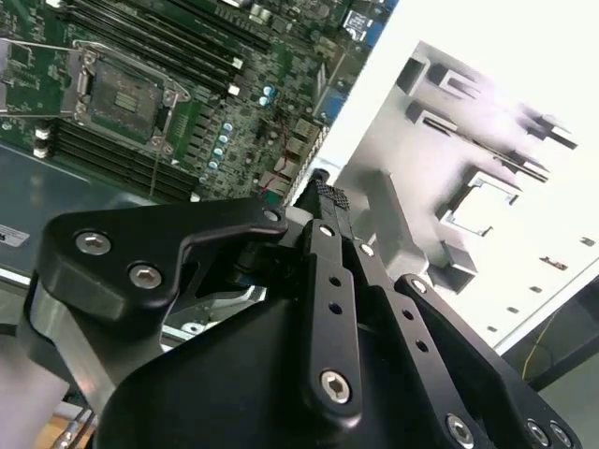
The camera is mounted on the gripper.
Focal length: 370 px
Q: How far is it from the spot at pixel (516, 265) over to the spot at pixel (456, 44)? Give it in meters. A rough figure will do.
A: 0.27 m.
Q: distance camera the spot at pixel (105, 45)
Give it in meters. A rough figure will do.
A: 0.31 m.
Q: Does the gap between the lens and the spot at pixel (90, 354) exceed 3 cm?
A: Yes.
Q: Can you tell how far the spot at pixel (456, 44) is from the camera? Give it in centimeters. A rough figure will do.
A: 31 cm.
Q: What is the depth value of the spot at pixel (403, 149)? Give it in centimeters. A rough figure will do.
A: 36 cm.
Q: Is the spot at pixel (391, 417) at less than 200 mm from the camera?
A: Yes.
